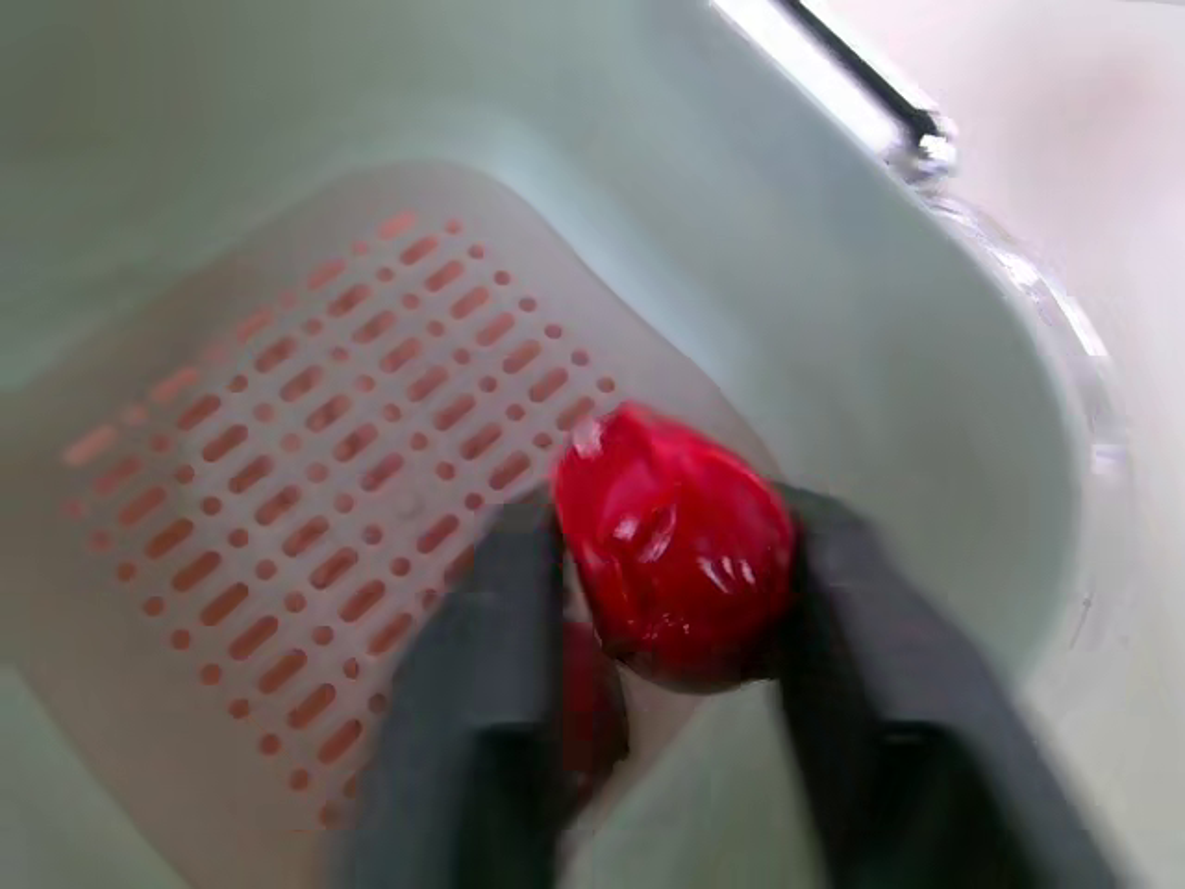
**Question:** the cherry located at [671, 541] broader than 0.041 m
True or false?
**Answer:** false

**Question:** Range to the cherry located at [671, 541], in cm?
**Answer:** 7.1 cm

